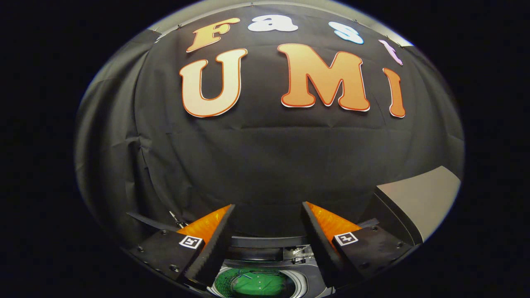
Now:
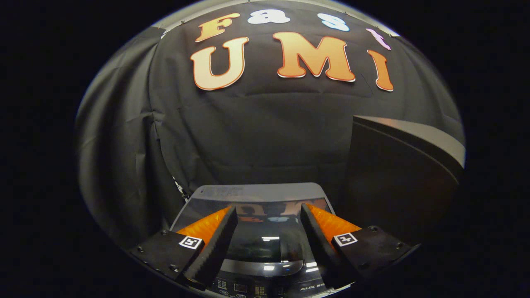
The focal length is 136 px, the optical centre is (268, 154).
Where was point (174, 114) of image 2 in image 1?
[162, 140]
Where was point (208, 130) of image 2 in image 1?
[199, 162]
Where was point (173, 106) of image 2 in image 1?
[161, 131]
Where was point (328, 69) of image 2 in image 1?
[341, 96]
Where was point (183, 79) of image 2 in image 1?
[171, 98]
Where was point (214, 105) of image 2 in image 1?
[206, 137]
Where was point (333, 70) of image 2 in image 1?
[347, 97]
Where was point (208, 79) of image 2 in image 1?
[198, 103]
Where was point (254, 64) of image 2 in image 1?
[253, 87]
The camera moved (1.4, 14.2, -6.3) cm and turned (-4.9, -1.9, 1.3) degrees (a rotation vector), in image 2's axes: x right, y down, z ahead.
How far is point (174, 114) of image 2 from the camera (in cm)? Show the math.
Match in image 1: (162, 140)
Lens distortion: too large to triangulate
Depth by eye ≈ 59.6 cm
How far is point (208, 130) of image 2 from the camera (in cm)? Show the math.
Match in image 1: (199, 162)
Lens distortion: too large to triangulate
Depth by eye ≈ 63.0 cm
